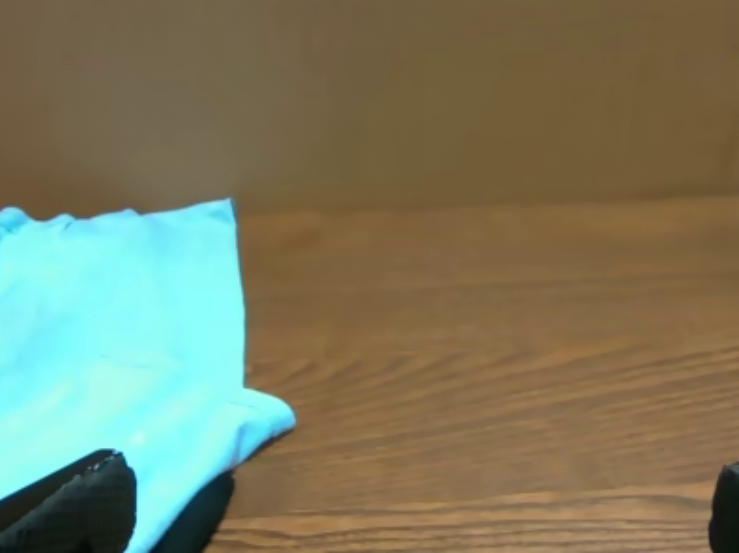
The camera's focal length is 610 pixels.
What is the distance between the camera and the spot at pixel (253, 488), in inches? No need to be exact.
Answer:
Roughly 13 inches
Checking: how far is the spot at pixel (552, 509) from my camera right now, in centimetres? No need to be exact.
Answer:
Roughly 29 centimetres
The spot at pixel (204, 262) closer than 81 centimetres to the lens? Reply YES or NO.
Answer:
YES
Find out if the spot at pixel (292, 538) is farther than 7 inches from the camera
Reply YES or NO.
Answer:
YES
